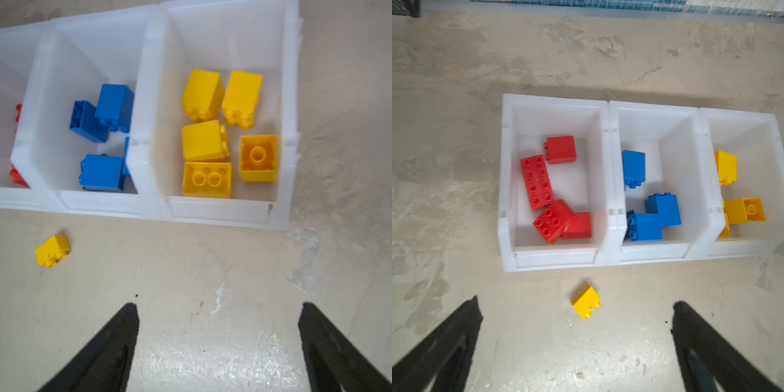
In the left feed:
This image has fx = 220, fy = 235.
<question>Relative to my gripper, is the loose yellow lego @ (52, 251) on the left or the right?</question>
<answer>Left.</answer>
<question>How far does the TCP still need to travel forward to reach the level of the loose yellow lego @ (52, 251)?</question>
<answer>13.8 centimetres.</answer>
